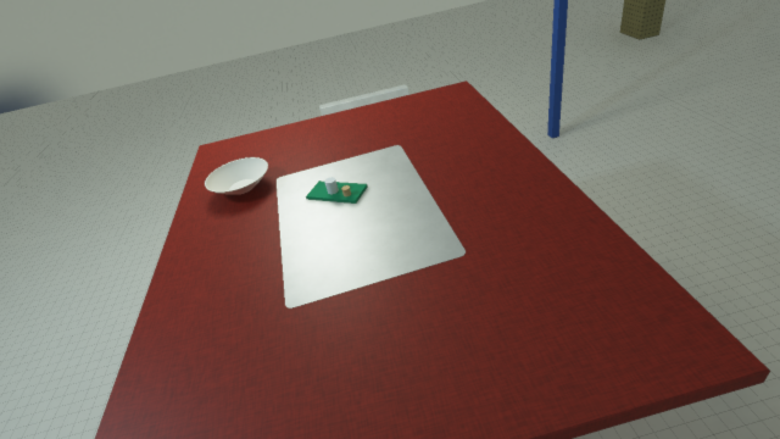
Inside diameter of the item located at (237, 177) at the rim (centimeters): 15.4
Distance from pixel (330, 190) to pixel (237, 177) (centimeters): 30.4
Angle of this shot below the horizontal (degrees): 37
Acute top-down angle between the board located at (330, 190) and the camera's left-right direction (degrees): 21
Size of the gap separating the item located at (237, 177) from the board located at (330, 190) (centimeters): 13.1
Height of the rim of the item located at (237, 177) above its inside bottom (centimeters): 3.8
